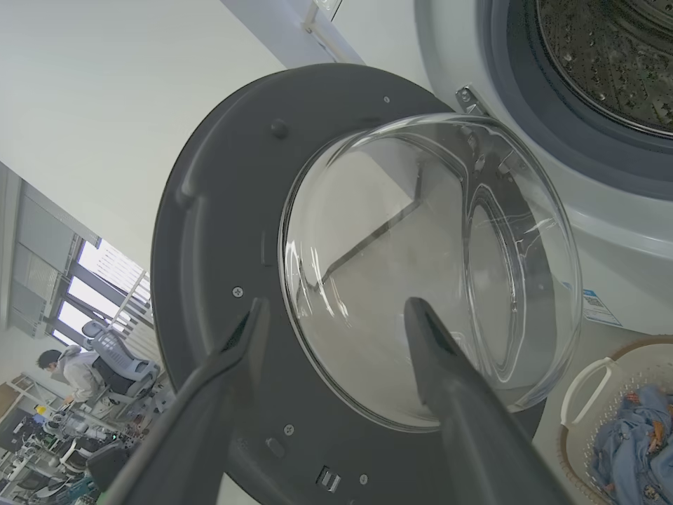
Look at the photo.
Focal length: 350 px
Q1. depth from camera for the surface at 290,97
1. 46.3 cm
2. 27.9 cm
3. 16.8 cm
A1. 2.

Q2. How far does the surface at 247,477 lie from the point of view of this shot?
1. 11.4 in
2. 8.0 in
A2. 2.

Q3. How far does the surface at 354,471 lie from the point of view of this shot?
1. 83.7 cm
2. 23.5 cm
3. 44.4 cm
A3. 2.

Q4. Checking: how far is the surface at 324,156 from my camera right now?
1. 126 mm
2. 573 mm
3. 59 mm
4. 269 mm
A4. 4.

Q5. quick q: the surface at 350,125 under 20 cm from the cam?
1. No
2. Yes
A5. 1.

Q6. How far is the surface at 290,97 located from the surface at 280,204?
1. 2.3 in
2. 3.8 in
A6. 2.

